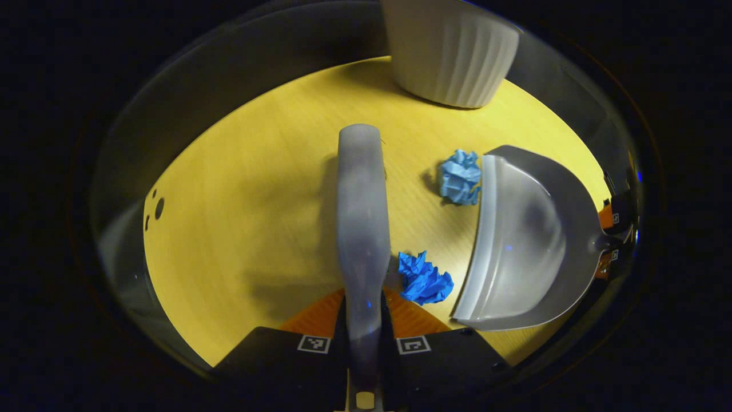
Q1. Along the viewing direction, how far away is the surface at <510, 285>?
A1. 133 millimetres

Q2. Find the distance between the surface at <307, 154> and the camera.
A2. 183 millimetres

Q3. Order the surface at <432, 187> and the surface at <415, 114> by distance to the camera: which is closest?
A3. the surface at <432, 187>

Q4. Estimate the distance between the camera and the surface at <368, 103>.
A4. 205 millimetres

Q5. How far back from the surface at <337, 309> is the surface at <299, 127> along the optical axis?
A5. 97 millimetres

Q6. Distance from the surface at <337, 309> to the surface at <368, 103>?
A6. 255 millimetres

